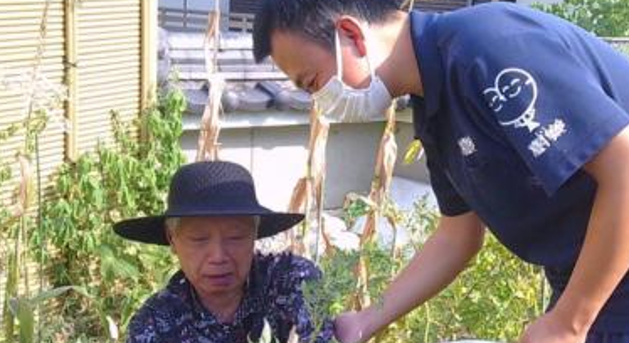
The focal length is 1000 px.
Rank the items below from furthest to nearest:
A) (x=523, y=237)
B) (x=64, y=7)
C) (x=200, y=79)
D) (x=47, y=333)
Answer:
1. (x=200, y=79)
2. (x=64, y=7)
3. (x=47, y=333)
4. (x=523, y=237)

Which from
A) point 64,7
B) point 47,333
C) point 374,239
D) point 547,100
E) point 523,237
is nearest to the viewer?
point 547,100

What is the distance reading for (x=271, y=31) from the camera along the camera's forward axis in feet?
5.52

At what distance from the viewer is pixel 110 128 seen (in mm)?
4749

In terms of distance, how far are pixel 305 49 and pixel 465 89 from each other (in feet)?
0.89

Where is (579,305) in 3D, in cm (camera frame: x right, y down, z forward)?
(42, 21, 158)

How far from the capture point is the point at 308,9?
5.35ft

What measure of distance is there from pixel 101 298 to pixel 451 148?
284cm

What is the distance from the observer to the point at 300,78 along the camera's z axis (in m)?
1.71

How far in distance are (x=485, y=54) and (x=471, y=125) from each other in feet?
0.45

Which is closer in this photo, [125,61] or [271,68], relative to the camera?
[125,61]

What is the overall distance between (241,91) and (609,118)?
405 centimetres

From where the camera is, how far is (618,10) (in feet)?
28.5

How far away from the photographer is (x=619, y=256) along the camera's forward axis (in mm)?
1527

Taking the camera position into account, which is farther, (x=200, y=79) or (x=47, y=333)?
(x=200, y=79)

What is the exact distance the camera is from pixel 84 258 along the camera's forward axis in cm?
438

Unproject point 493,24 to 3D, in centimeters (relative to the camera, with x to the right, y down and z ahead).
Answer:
(28, -23, 158)

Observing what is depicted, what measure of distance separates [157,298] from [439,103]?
88 cm

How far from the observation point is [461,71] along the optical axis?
1.58 metres

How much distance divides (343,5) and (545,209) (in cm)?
48

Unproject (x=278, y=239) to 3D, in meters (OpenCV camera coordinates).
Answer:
(-0.13, 0.25, 3.60)

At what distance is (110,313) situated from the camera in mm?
4208

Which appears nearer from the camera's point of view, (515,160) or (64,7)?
(515,160)
